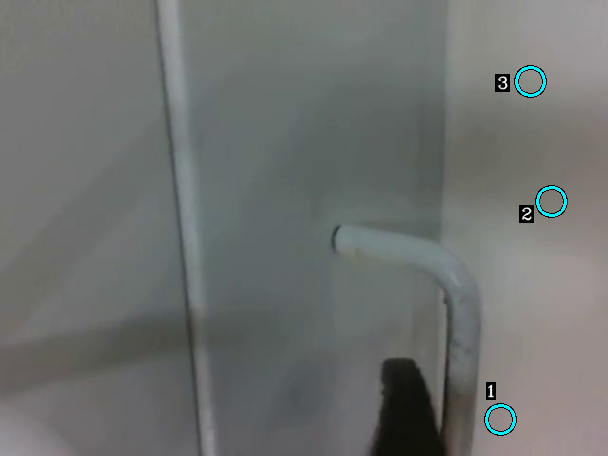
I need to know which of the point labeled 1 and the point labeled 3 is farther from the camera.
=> the point labeled 1
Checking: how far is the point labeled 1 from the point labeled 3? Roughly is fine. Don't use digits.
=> four inches
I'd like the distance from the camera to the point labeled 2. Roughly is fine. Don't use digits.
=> six inches
